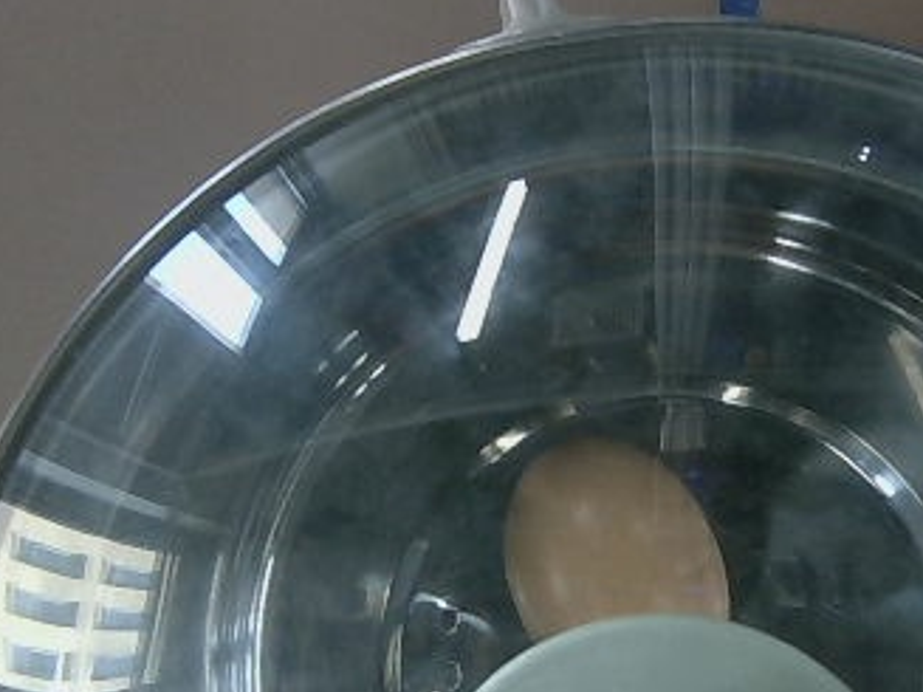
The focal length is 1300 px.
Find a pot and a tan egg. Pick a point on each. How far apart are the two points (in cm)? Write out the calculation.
Pot: pixel (715, 487), depth ≈ 28.4 cm
Tan egg: pixel (608, 540), depth ≈ 26.7 cm
Difference across the image ≈ 2.5 cm
Depth difference = 28.4 - 26.7 = 1.7 cm
Straight-line distance = √(difference across the image² + depth difference²) = √(2.5² + 1.7²) = 3.0 cm
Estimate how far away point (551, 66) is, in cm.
20.3
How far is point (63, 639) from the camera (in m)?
0.22
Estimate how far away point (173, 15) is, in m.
0.34
